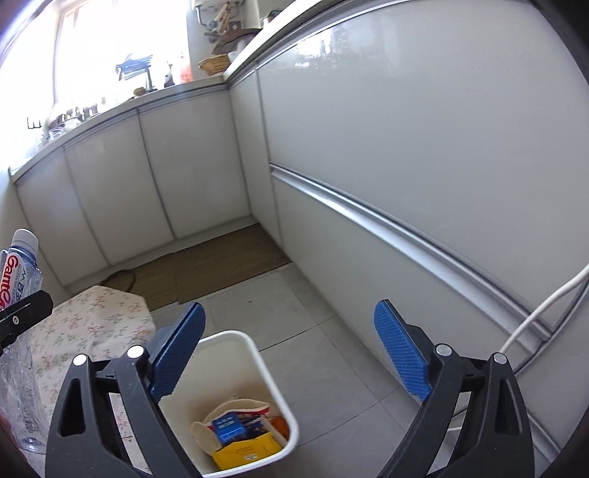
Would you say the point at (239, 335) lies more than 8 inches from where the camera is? Yes
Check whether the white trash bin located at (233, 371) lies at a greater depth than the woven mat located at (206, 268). No
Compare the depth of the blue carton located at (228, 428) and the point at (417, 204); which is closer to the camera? That's the point at (417, 204).
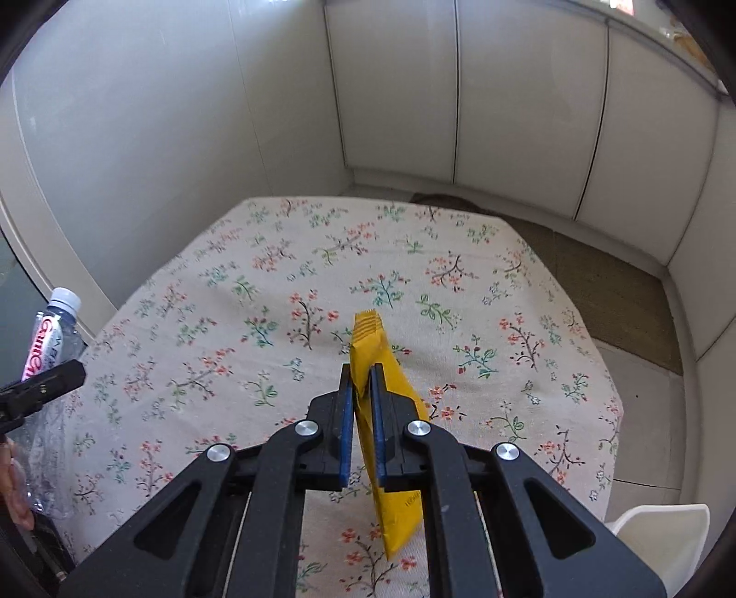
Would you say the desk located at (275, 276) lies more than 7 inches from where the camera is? Yes
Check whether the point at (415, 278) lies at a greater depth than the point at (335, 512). Yes
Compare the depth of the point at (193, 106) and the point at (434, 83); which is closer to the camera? That's the point at (193, 106).
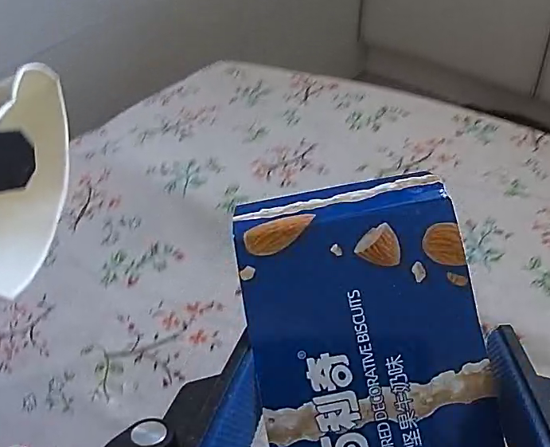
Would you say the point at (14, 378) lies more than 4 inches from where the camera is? Yes
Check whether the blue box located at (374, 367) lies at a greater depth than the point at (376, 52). No
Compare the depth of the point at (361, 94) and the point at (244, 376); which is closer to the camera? That's the point at (244, 376).
